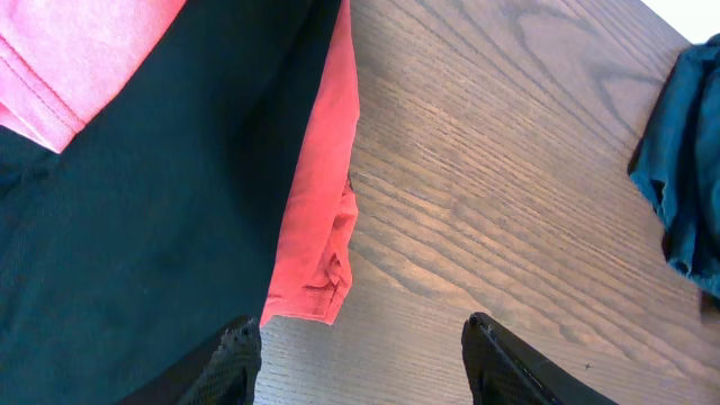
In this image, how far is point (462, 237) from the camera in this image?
29.5cm

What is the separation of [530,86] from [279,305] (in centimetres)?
27.6

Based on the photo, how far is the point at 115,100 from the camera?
7.03 inches

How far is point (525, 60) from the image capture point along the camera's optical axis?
0.318 metres

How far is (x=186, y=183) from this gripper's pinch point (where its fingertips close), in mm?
146

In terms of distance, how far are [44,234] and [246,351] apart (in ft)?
0.517

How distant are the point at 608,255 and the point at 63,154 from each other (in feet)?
1.411

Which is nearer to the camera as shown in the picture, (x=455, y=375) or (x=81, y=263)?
(x=81, y=263)

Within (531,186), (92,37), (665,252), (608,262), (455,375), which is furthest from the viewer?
(665,252)

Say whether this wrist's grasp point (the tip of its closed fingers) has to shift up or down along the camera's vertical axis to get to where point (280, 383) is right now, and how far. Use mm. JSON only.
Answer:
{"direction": "down", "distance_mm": 88}

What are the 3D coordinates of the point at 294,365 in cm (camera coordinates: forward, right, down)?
(24.8, -4.7, 11.0)

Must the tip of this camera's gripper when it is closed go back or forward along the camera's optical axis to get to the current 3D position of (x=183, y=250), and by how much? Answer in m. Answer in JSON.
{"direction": "forward", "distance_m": 0.106}

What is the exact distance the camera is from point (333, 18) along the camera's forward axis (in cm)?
23.7

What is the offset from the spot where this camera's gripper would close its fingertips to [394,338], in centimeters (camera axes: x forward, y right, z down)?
(17.9, 2.4, 6.7)

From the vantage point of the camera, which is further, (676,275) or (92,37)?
(676,275)

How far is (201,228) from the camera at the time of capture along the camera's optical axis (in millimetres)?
204

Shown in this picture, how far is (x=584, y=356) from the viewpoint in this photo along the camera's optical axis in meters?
0.343

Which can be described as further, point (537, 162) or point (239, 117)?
point (537, 162)

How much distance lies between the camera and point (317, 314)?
0.807ft

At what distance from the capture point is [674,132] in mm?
364

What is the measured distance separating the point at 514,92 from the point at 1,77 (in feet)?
1.085

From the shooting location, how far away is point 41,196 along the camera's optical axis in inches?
6.94

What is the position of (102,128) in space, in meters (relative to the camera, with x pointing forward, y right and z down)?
(0.178, -0.128, -0.037)

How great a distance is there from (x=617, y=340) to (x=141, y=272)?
0.417 m

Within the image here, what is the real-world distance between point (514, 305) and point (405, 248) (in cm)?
11.8

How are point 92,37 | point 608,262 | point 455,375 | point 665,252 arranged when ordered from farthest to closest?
point 665,252 → point 608,262 → point 455,375 → point 92,37

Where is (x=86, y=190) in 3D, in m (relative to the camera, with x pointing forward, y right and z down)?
(0.180, -0.138, -0.006)
